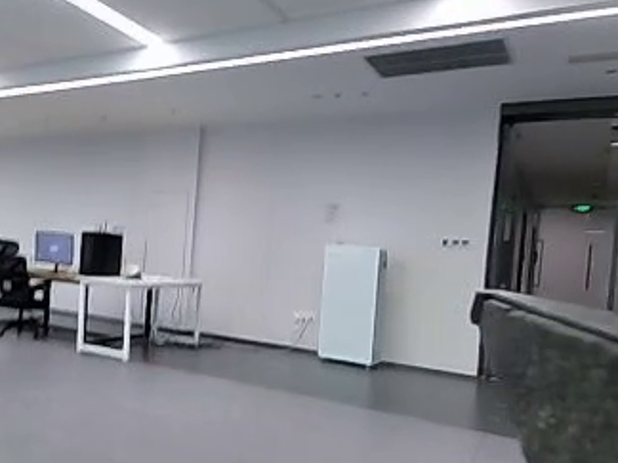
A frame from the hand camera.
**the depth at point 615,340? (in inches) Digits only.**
2.9

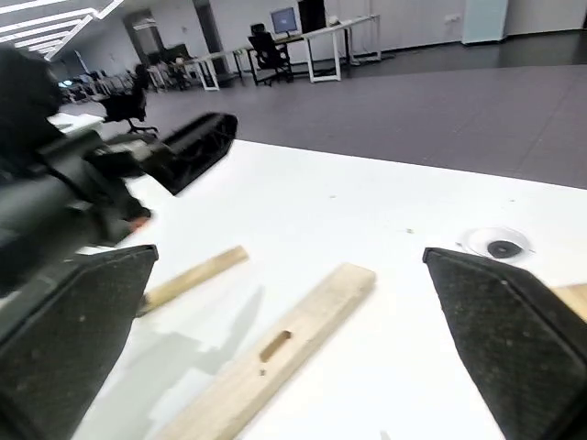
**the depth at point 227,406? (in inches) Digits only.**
7.7

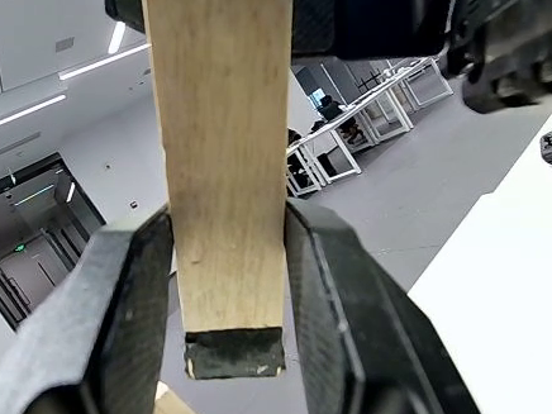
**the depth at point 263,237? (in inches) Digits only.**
3.9

